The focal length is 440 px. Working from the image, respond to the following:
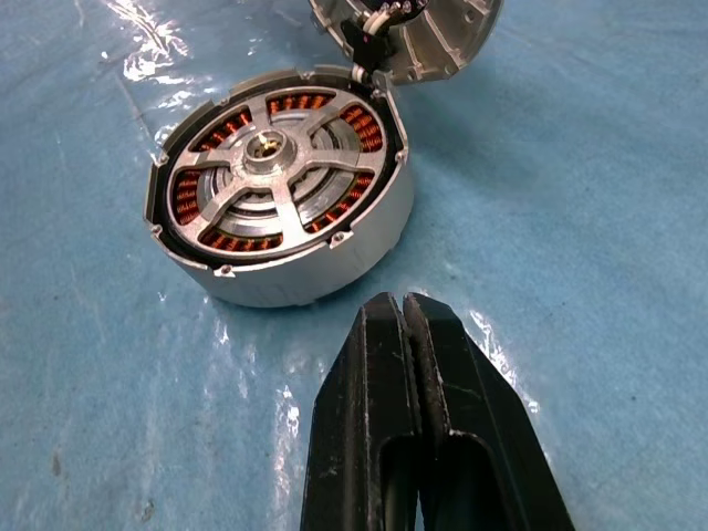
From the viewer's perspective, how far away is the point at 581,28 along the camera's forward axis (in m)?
0.195

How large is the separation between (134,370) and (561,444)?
13.4 centimetres

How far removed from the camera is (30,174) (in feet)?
0.722

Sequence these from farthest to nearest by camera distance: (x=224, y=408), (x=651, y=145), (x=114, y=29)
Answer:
(x=114, y=29)
(x=651, y=145)
(x=224, y=408)

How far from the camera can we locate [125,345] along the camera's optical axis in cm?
15.5

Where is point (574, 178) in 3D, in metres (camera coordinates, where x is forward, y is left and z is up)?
(0.156, -0.080, 0.032)

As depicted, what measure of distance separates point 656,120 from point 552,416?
0.391ft

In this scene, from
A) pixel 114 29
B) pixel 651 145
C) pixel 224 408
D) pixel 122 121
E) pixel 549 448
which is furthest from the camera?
pixel 114 29

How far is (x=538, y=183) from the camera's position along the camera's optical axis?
0.518 feet

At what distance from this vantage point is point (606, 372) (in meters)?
0.120

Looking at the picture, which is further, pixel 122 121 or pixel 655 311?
pixel 122 121

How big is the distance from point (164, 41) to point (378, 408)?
280mm

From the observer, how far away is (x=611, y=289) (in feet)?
0.436

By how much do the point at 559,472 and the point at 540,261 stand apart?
63mm

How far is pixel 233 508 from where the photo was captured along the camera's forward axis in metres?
0.121

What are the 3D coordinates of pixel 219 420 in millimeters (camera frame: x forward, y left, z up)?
(134, 40, -47)

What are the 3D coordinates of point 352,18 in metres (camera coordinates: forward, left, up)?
(0.156, -0.001, 0.089)

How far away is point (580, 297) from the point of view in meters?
0.133

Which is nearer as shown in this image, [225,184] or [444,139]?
[225,184]

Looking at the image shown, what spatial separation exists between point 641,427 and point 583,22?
0.577 ft

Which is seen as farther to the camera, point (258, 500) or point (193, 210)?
point (193, 210)

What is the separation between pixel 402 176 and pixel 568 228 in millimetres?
59

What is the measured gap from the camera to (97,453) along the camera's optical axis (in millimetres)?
136
